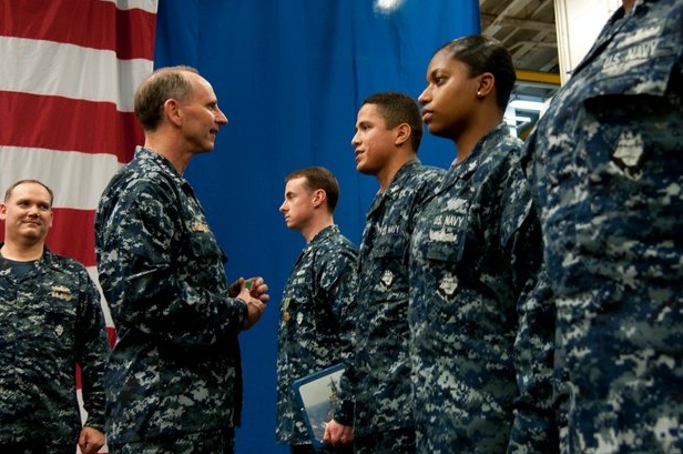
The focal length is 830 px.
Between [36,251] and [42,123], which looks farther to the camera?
[42,123]

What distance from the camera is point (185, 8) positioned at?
4782 millimetres

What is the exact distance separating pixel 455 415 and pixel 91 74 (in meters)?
3.57

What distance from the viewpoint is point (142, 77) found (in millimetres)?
4548

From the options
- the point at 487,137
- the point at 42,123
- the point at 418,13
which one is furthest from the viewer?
the point at 418,13

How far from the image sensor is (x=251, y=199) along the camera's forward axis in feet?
15.2

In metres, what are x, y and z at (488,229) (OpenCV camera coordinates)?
(0.28, 0.00, 1.58)

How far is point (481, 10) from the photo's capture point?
23.5 ft

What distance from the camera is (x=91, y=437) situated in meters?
2.86

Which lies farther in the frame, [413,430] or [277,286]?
[277,286]

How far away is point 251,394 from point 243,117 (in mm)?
1525

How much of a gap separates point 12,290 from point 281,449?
6.20 feet

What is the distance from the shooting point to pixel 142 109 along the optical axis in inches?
85.7

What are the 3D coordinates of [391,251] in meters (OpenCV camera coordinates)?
(0.13, 0.06, 2.09)

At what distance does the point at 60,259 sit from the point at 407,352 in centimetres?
166

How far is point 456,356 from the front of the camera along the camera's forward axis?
5.03 feet

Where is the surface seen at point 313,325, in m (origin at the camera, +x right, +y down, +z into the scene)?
(-0.09, 0.33, 2.83)

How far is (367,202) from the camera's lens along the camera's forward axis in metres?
4.81

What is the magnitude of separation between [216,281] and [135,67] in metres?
2.88

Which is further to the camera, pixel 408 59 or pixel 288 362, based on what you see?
pixel 408 59

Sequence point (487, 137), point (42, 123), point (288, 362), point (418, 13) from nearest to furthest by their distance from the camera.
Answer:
point (487, 137), point (288, 362), point (42, 123), point (418, 13)

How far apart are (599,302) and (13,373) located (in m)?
2.40

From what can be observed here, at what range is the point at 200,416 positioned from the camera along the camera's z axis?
1.84 metres
